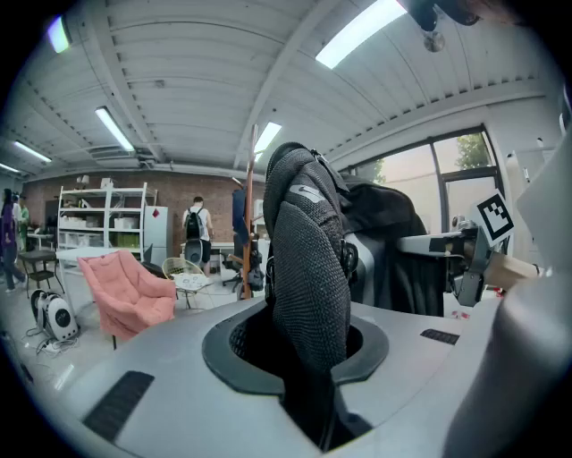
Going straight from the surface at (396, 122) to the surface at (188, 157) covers 15 ft.
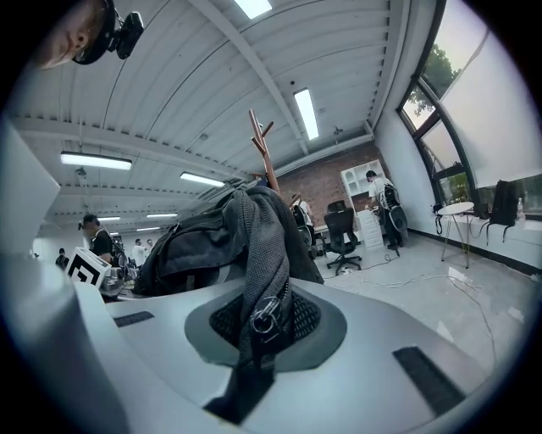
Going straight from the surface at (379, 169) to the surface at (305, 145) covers 7 ft.
